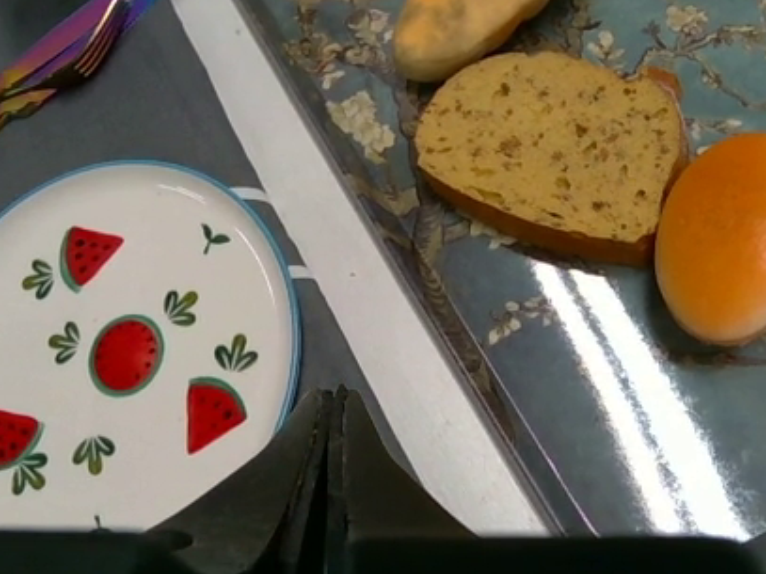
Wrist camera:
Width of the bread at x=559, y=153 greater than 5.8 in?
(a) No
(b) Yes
a
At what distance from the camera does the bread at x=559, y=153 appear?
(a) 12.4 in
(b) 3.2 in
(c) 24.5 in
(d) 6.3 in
a
